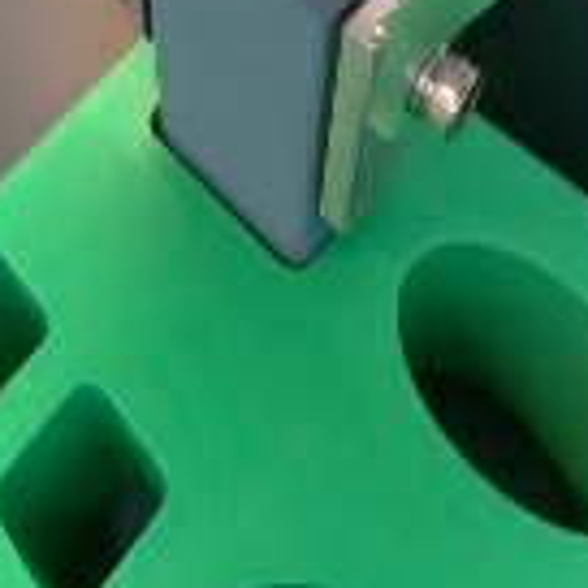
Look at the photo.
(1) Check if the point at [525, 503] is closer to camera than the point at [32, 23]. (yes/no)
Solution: yes
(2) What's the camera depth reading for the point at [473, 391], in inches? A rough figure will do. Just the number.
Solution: 8
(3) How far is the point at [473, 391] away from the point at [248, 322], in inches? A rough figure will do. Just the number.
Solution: 3
